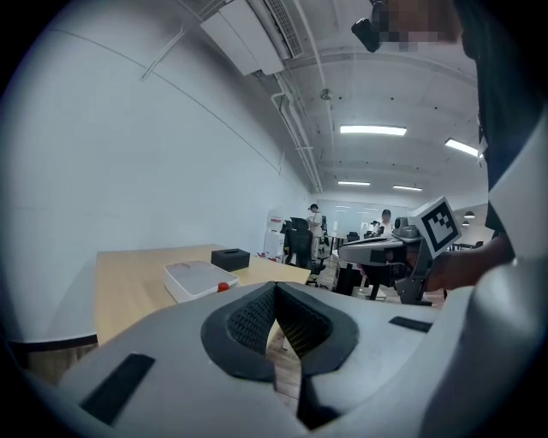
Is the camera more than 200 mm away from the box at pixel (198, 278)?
Yes
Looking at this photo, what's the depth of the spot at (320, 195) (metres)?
Around 5.185 m
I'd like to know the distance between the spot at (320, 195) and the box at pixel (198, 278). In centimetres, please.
Around 539.5 cm
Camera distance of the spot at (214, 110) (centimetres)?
Around 108.1 cm
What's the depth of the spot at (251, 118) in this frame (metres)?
Around 1.631 m
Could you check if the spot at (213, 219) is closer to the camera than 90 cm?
No
